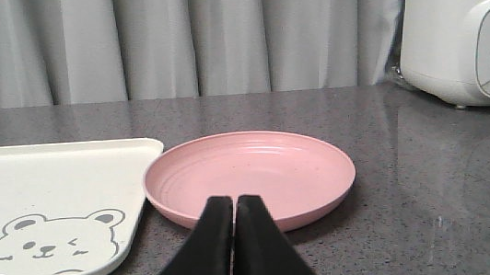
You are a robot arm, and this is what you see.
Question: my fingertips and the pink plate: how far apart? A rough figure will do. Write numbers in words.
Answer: Three hundred fifty-three millimetres

